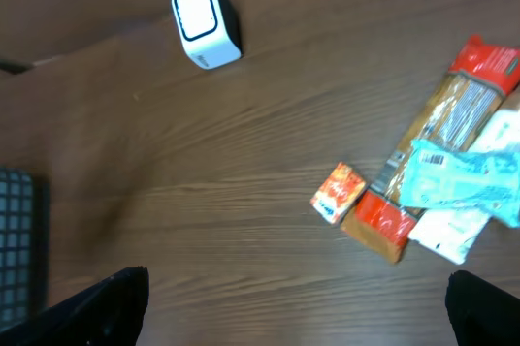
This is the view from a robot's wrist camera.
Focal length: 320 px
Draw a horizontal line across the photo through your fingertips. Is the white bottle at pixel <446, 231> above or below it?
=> above
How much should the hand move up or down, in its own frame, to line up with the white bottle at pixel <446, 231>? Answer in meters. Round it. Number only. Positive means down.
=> 0.15
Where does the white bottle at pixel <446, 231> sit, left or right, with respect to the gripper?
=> right
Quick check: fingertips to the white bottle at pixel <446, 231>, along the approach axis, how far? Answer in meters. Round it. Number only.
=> 0.24
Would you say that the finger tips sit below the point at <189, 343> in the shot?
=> no
